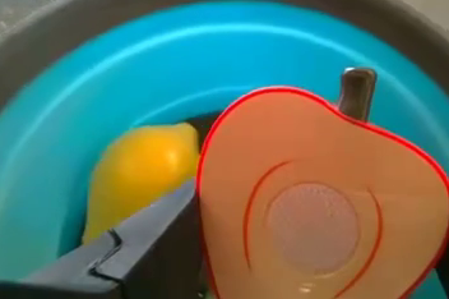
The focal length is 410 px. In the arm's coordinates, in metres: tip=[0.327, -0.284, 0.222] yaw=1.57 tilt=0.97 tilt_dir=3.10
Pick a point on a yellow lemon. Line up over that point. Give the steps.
Yellow lemon: pixel (140, 178)
Spot straight below the gripper: (321, 190)
Gap right in the picture: about -0.059 m
Gap up in the picture: about 0.020 m
Picture right, in the arm's axes = (cos(yaw), sin(yaw)) = (cos(1.57), sin(1.57)) = (0.001, 1.000)
Picture up, in the arm's axes = (-sin(yaw), cos(yaw)) = (-1.000, 0.001)
Move = gap right * picture right + gap up * picture up = -0.059 * (0.001, 1.000) + 0.020 * (-1.000, 0.001) = (-0.020, -0.059) m
Goal = tip + move = (0.327, -0.284) + (-0.020, -0.059) = (0.307, -0.343) m
Distance to move = sqrt((-0.020)^2 + (-0.059)^2) = 0.062 m
Lined up already (within 0.02 m)? 0.062 >= 0.02, so no
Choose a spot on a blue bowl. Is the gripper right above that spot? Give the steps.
Blue bowl: pixel (32, 133)
Spot straight below the gripper: (321, 190)
Gap right in the picture: about -0.098 m
Gap up in the picture: about 0.032 m
Picture right, in the arm's axes = (cos(yaw), sin(yaw)) = (cos(1.57), sin(1.57)) = (0.001, 1.000)
Picture up, in the arm's axes = (-sin(yaw), cos(yaw)) = (-1.000, 0.001)
Move = gap right * picture right + gap up * picture up = -0.098 * (0.001, 1.000) + 0.032 * (-1.000, 0.001) = (-0.032, -0.098) m
Goal = tip + move = (0.327, -0.284) + (-0.032, -0.098) = (0.295, -0.382) m
Distance to move = sqrt((-0.032)^2 + (-0.098)^2) = 0.103 m
Lined up (within 0.02 m)? 0.103 >= 0.02, so no
